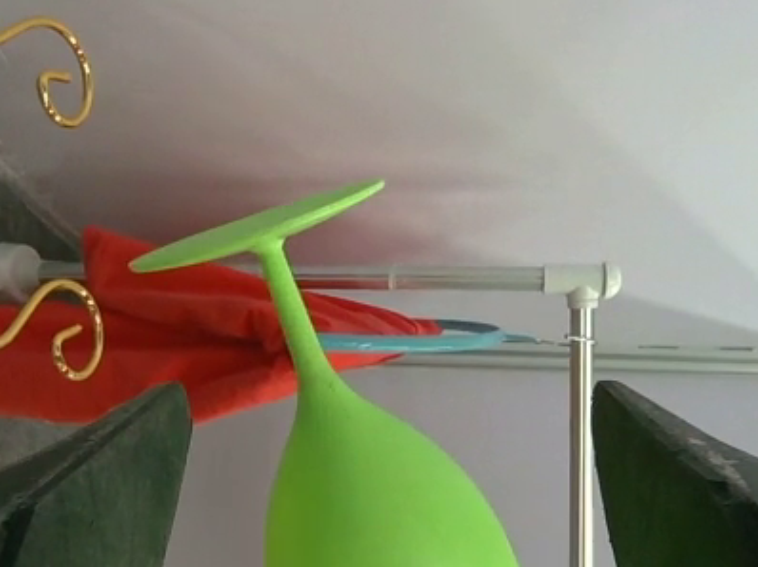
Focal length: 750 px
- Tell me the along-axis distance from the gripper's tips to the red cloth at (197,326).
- 9.3 inches
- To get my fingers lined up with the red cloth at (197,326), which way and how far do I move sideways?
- left 5.3 inches
